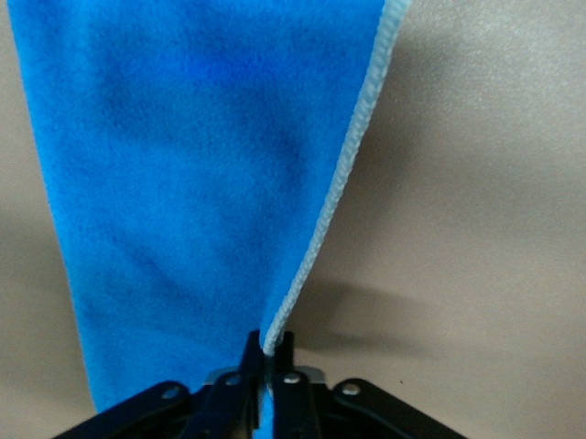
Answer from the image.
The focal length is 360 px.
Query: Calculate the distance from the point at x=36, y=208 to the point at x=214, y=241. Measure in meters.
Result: Best guess: 0.087 meters.
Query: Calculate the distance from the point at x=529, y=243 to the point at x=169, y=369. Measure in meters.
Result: Best guess: 0.158 meters.
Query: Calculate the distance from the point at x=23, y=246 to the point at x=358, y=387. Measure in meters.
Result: Best guess: 0.164 meters.
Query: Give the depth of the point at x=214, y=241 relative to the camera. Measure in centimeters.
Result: Roughly 13.6 centimeters.
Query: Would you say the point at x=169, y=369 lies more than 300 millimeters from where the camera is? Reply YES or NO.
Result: NO
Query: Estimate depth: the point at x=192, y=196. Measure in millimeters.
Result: 130 millimeters, roughly.
